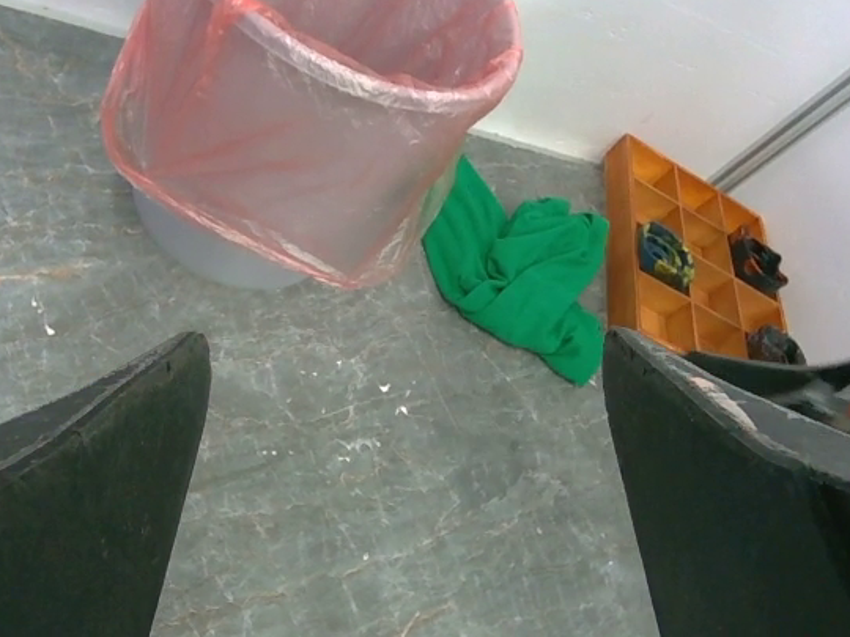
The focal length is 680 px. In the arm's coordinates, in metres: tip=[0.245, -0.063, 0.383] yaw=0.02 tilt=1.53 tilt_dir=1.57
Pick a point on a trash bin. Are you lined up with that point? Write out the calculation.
Trash bin: pixel (320, 55)
Where the gripper would land if it went straight down: (129, 620)
Offset right in the image ≈ 0.001 m
Offset up in the image ≈ 0.225 m
Image right, in the arm's axes = (cos(yaw), sin(yaw)) = (cos(0.02), sin(0.02)) = (1.000, 0.020)
Image up, in the arm's axes = (-sin(yaw), cos(yaw)) = (-0.020, 1.000)
Move = offset right × image right + offset up × image up = 0.001 × (1.000, 0.020) + 0.225 × (-0.020, 1.000) = (-0.004, 0.225) m
Target = tip + move = (0.245, -0.063) + (-0.004, 0.225) = (0.241, 0.162) m
Distance to move = √((-0.004)² + 0.225²) = 0.225 m
Lined up (within 0.02 m)? 0.225 ≥ 0.02, so no
